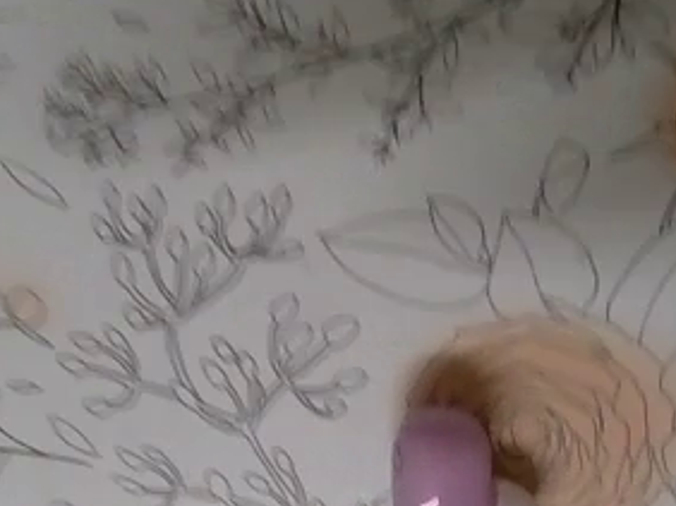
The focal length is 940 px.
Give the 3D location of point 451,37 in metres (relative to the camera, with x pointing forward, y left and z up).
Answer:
(0.140, -0.015, 0.030)

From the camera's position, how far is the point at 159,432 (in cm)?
16.4

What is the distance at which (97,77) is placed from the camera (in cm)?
15.3

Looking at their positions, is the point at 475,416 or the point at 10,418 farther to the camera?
the point at 10,418

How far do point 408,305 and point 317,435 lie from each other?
2.8 centimetres

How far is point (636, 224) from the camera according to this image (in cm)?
13.9

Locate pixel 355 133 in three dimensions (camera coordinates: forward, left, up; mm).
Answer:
(145, -2, 18)

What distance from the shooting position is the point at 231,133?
0.491 feet

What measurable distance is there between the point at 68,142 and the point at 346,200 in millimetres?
48

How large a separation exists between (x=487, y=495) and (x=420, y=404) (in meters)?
0.019

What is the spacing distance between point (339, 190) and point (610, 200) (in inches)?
1.52

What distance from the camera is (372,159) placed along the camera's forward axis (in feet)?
0.478

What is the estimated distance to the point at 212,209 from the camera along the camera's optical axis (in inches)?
6.03

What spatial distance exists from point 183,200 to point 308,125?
2.4 cm

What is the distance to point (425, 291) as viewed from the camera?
0.148 metres

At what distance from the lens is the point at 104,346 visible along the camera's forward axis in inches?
6.43

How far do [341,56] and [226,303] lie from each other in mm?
43

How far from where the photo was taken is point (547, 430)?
148 mm

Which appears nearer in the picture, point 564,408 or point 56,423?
point 564,408

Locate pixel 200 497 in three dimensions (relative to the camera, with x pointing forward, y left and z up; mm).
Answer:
(165, 25, -44)
